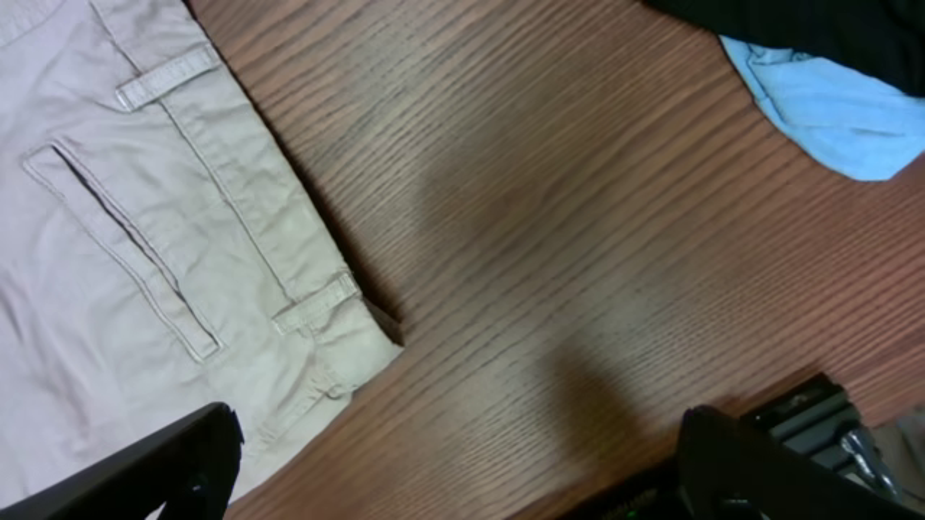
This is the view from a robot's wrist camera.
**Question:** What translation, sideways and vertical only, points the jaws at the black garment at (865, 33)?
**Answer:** 0.197 m to the right, 0.076 m up

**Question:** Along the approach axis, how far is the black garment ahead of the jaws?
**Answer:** 0.181 m

